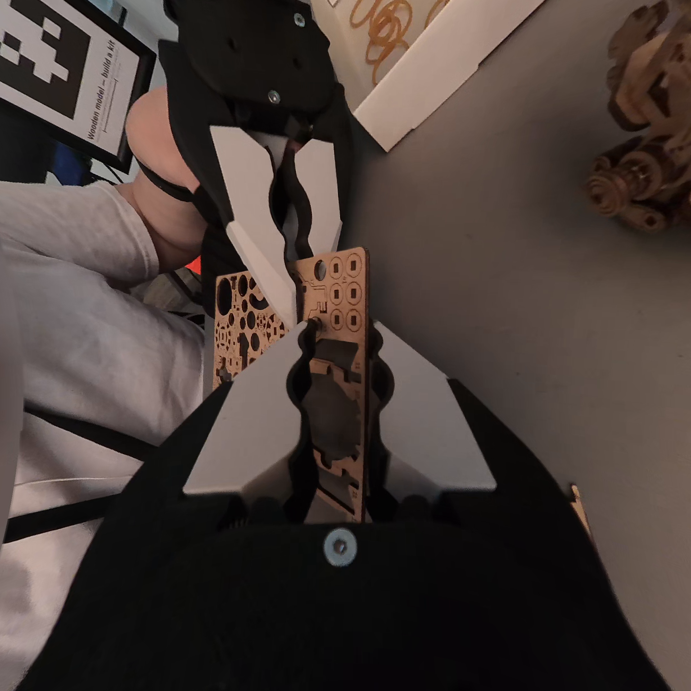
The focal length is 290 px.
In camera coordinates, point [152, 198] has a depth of 31.6 centimeters.
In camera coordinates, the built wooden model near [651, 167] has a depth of 7.4 centimeters.
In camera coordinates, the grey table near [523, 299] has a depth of 11.7 centimeters.
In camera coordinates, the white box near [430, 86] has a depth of 14.9 centimeters.
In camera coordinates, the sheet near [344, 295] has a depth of 13.3 centimeters.
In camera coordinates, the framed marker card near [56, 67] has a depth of 51.0 centimeters.
